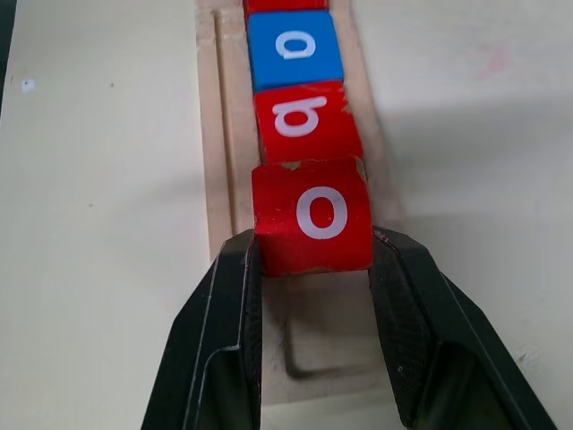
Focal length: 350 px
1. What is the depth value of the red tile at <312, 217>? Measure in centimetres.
Looks like 9.2 centimetres.
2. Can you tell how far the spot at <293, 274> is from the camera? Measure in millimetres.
Close to 92 millimetres.
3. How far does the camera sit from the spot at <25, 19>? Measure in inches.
5.9 inches, roughly.
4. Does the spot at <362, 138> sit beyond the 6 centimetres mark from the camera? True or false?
true
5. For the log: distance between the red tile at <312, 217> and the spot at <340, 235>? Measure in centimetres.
Around 0.9 centimetres.
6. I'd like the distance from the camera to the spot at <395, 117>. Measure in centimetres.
I'd estimate 13.6 centimetres.
